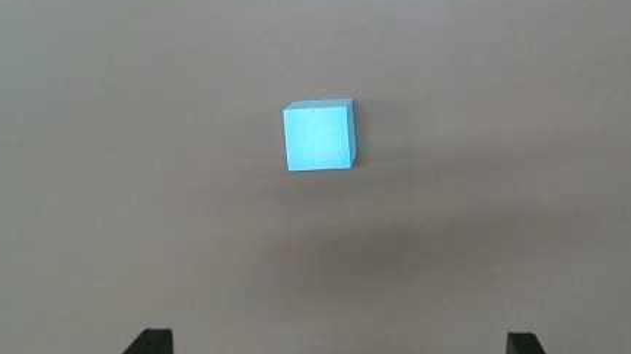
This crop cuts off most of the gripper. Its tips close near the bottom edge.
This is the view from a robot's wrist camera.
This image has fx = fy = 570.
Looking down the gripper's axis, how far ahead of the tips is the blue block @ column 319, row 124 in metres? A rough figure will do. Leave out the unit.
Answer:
0.38
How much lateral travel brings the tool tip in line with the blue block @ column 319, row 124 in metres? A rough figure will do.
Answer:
0.05 left
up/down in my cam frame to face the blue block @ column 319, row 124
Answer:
up
